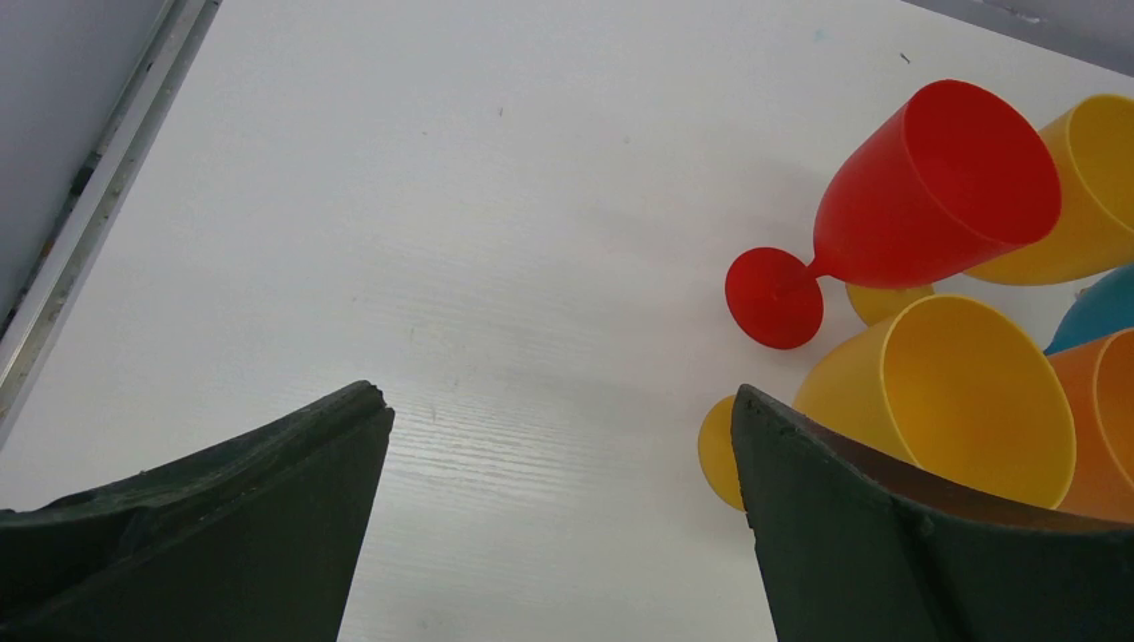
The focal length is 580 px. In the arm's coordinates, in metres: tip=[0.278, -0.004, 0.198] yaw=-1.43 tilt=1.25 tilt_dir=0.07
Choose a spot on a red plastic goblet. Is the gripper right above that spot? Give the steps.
Red plastic goblet: pixel (903, 199)
Spot straight below the gripper: (496, 471)
Offset right in the image ~ 0.155 m
Offset up in the image ~ 0.101 m
Image right, in the arm's axes = (cos(yaw), sin(yaw)) = (cos(-1.43), sin(-1.43)) = (0.140, -0.990)
Image up, in the arm's axes = (-sin(yaw), cos(yaw)) = (0.990, 0.140)
Move = offset right * image right + offset up * image up = 0.155 * (0.140, -0.990) + 0.101 * (0.990, 0.140) = (0.122, -0.139) m
New position = tip + move = (0.278, -0.004) + (0.122, -0.139) = (0.400, -0.143) m
Length of the move = sqrt(0.122**2 + (-0.139)**2) = 0.185 m
Lined up (within 0.02 m)? 0.185 >= 0.02, so no
